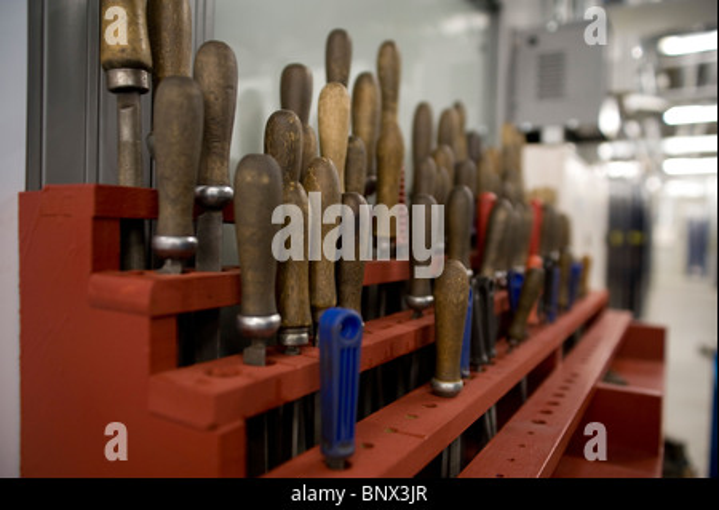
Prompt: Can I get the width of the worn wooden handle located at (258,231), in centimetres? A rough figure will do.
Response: It's about 3cm across.

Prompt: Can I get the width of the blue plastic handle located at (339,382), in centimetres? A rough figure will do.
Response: I'd estimate 3cm.

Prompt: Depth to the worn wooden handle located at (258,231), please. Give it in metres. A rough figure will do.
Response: Roughly 0.54m.

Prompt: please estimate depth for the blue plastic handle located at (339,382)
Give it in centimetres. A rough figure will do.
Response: Roughly 53cm.

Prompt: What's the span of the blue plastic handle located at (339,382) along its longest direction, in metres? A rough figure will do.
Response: 0.11m or so.

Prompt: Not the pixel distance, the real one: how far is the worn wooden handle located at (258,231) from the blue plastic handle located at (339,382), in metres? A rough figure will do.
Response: The distance is about 0.12m.

